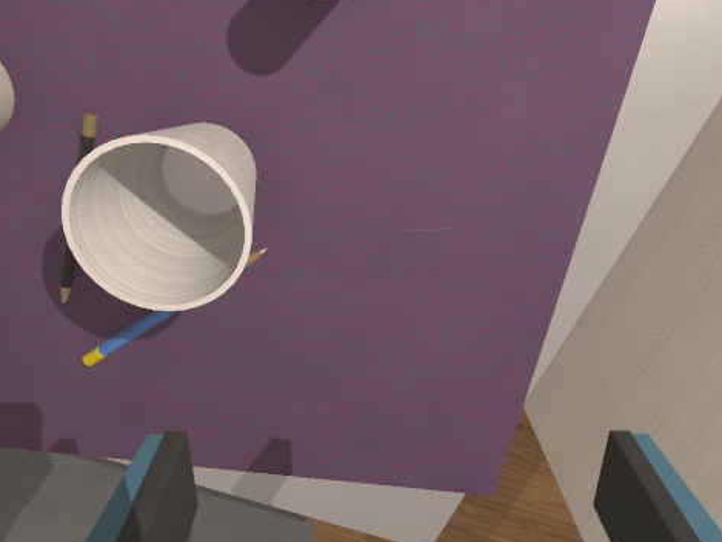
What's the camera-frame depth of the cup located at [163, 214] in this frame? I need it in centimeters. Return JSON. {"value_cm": 32.1}
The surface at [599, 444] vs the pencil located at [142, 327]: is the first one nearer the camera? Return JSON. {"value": false}
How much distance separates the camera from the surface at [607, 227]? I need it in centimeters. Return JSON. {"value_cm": 35.8}
